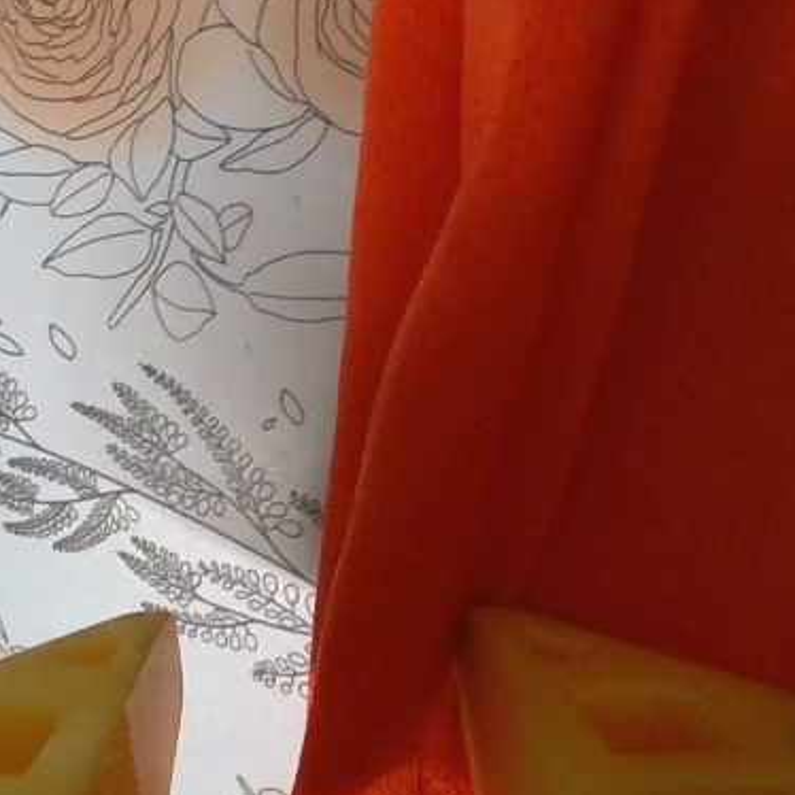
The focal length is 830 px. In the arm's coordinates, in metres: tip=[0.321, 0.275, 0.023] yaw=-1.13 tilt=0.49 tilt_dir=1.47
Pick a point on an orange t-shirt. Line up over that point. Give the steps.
Orange t-shirt: pixel (730, 247)
Where the gripper would land: (321, 645)
Gap right in the picture ≈ 0.039 m
Gap up in the picture ≈ 0.045 m
Picture right, in the arm's axes = (cos(yaw), sin(yaw)) = (cos(-1.13), sin(-1.13)) = (0.427, -0.904)
Picture up, in the arm's axes = (-sin(yaw), cos(yaw)) = (0.904, 0.427)
Move = gap right × picture right + gap up × picture up = 0.039 × (0.427, -0.904) + 0.045 × (0.904, 0.427) = (0.057, -0.016) m
Target = tip + move = (0.321, 0.275) + (0.057, -0.016) = (0.378, 0.259) m
Distance to move = √(0.057² + (-0.016)²) = 0.059 m
Already lined up (within 0.02 m)? 0.059 ≥ 0.02, so no
